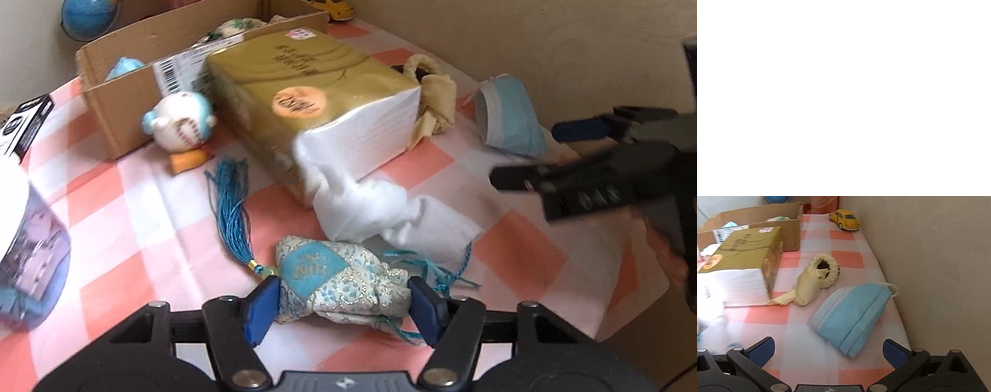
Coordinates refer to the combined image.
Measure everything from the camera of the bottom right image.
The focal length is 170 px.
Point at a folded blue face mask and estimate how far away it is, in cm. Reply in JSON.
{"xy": [853, 315], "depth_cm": 16.3}
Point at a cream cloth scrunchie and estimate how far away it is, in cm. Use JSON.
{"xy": [817, 279], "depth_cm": 19.4}
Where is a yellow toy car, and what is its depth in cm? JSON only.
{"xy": [845, 218], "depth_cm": 38.2}
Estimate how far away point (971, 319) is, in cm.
9.7
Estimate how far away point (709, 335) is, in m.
0.168
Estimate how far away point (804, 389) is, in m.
0.056
